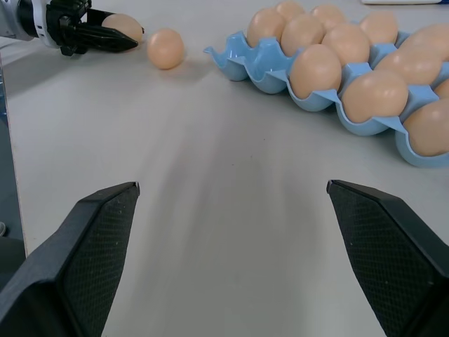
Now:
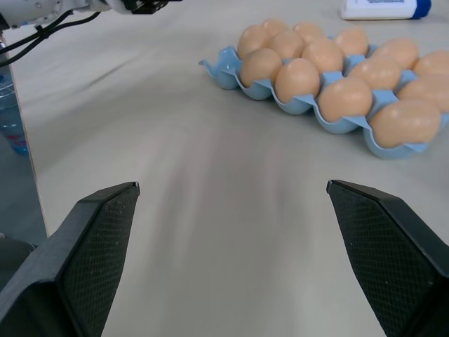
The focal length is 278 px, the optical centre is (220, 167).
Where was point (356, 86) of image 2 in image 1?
[389, 81]
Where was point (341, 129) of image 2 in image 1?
[368, 131]
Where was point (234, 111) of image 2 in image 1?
[243, 106]
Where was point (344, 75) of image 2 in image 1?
[372, 67]
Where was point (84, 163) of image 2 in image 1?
[71, 164]
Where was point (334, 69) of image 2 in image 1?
[360, 60]
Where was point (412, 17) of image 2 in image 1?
[440, 2]
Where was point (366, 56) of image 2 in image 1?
[396, 45]
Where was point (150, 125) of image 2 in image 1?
[147, 121]
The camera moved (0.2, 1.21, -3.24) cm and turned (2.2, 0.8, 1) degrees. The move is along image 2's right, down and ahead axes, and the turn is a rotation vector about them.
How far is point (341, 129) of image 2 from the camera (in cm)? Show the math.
Match in image 1: (368, 131)
Lens distortion: small
Without the rotation = (368, 131) rotated by (-2.2, -0.8, -1) degrees = (362, 140)
Shift in x = 362 - 341 = 21 px
Pixels from centre = 362 - 220 = 142 px
Depth = (focal length × move right - pixels from centre × move ahead) / shift = (278 × 0.2 - 142 × (-3.24)) / 21 = (55.6 - (-460.08)) / 21 = 515.68 / 21 = 24.6 cm
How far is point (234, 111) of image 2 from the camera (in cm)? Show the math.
Match in image 1: (243, 106)
Lens distortion: small
Without the rotation = (243, 106) rotated by (-2.2, -0.8, -1) degrees = (238, 117)
Shift in y = 117 - 111 = 6 px, too small to triangulate
Depth ≈ 29.4 cm
